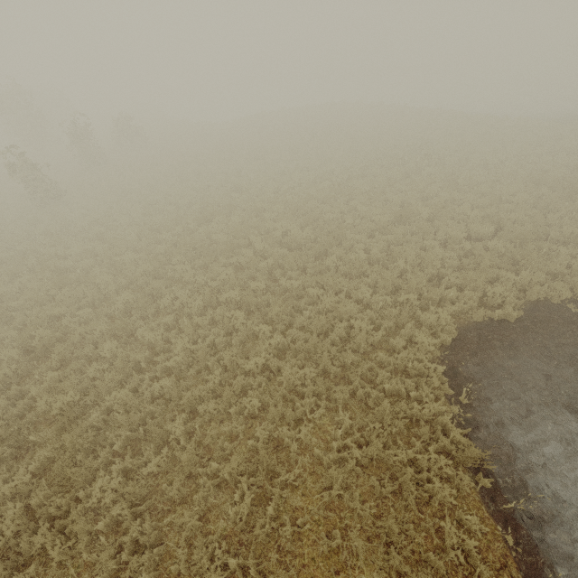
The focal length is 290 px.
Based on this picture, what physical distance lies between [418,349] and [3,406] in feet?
34.8

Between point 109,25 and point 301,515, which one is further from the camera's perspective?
point 109,25

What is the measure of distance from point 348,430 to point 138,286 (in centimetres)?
899

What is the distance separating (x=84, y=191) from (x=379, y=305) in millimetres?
21134

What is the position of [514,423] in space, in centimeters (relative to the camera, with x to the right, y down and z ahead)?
(475, 283, 610)

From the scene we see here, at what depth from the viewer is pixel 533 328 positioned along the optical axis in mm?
7832

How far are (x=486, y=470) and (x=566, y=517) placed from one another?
4.01 feet

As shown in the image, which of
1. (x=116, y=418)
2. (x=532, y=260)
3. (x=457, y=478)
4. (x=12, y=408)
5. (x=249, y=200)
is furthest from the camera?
(x=249, y=200)

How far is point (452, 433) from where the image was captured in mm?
5629

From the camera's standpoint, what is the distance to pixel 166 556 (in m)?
4.93

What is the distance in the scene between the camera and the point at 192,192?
16.8 metres

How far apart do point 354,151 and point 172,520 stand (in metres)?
21.7

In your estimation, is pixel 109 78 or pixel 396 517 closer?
pixel 396 517

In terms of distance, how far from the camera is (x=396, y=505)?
4.72 m

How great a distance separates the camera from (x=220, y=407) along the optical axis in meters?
6.58

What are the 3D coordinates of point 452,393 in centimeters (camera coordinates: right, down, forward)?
(373, 237, 658)

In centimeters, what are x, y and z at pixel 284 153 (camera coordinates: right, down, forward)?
(-30, -1019, 2166)

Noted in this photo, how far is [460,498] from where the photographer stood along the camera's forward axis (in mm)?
5152

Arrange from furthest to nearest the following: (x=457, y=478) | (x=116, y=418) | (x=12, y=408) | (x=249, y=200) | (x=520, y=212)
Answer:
(x=249, y=200) → (x=520, y=212) → (x=12, y=408) → (x=116, y=418) → (x=457, y=478)

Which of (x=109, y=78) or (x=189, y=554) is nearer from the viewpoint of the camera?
(x=189, y=554)

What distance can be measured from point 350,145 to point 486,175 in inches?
369
